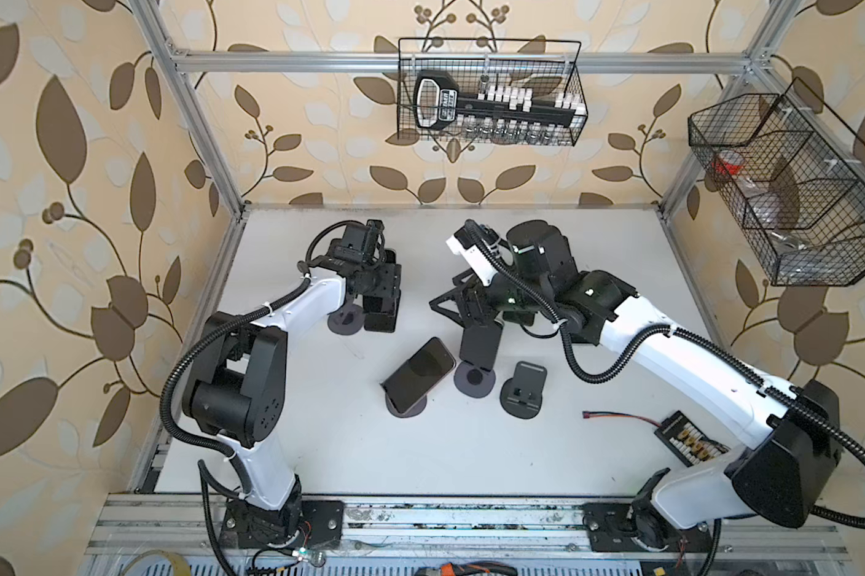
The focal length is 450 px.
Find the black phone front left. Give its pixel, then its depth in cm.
(407, 385), 85.2 cm
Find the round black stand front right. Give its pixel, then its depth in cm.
(521, 394), 84.3 cm
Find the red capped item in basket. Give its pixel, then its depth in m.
(730, 162), 0.894 m
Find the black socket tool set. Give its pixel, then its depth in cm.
(511, 111), 83.9 cm
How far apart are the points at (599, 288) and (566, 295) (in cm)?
3.9
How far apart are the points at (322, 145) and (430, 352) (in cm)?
59.8
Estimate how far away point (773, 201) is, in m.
0.798
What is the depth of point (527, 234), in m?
0.583
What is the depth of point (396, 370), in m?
0.853
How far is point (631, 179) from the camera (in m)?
1.195
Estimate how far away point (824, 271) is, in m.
0.665
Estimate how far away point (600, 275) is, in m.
0.565
